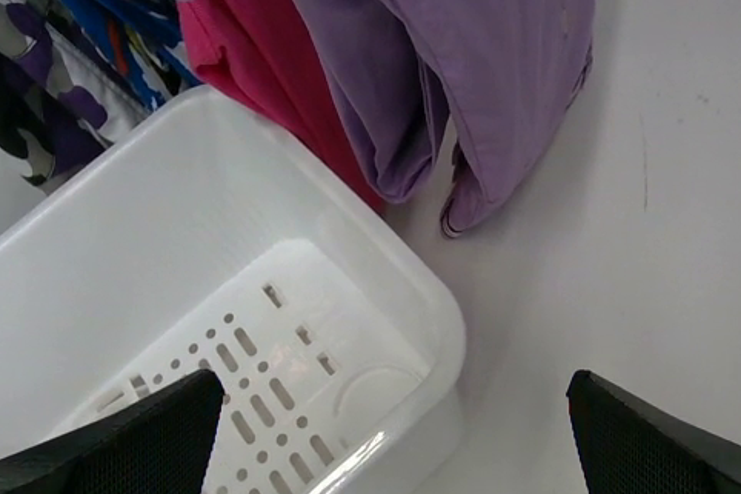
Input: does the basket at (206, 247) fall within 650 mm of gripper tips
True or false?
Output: True.
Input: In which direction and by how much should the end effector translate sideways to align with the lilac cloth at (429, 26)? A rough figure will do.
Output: Right: 13 mm.
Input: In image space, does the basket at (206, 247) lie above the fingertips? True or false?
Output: True.
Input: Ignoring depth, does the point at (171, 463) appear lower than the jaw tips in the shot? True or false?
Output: True.
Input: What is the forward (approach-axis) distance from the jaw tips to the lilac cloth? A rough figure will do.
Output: 155 mm.
